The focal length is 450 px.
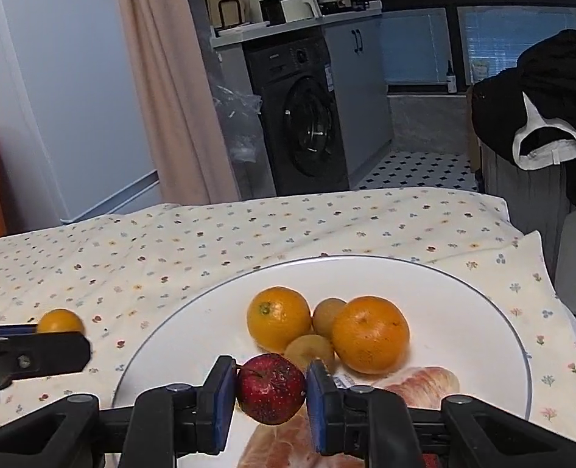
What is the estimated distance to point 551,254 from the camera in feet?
3.379

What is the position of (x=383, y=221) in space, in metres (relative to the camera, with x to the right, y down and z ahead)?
(0.088, -0.012, 0.414)

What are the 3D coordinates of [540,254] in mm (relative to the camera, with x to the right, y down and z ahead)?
(187, 12, 299)

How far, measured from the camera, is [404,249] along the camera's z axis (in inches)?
14.36

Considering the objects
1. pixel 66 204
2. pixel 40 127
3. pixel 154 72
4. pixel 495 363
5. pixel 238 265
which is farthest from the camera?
pixel 154 72

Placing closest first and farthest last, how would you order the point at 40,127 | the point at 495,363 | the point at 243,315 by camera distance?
the point at 495,363 → the point at 243,315 → the point at 40,127

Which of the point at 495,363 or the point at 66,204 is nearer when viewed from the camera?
the point at 495,363

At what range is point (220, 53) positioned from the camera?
1503 millimetres

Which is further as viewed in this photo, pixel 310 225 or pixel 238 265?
pixel 310 225

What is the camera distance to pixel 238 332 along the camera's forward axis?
28.1 centimetres

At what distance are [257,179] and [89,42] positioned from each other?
2.658ft

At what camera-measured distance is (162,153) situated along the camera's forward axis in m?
1.277

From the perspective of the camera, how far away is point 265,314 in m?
0.260

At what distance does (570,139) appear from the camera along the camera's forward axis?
87.3 centimetres

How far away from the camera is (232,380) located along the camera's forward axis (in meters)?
0.128

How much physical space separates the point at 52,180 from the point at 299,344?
3.219ft

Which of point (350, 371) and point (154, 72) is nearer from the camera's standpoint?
point (350, 371)

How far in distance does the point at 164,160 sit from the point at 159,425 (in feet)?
4.184

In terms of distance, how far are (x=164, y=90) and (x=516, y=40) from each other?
2036 millimetres

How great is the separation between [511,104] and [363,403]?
1.050 meters

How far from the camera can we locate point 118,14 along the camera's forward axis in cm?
110.1

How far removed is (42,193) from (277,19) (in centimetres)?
130.9

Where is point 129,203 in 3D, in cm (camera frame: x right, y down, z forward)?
(-44.1, -8.8, 121.5)
